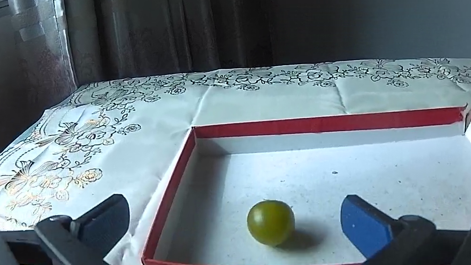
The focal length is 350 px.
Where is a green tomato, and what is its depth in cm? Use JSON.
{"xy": [272, 217], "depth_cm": 22.8}
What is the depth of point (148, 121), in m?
0.475
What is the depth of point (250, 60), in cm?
129.0
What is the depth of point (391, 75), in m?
0.534
